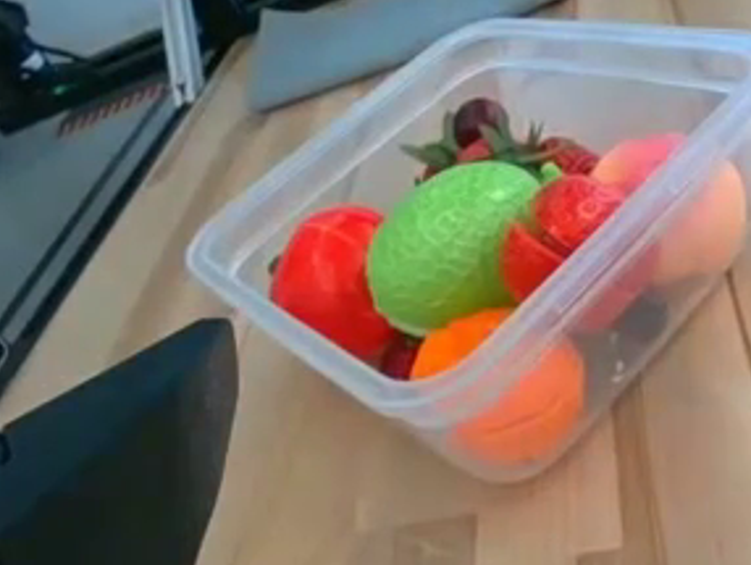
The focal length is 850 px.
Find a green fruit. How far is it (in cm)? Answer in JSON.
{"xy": [431, 269], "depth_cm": 27.5}
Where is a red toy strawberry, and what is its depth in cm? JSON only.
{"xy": [319, 290], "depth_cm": 30.2}
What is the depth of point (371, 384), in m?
0.233
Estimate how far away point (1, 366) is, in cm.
44.2
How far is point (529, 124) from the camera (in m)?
0.399
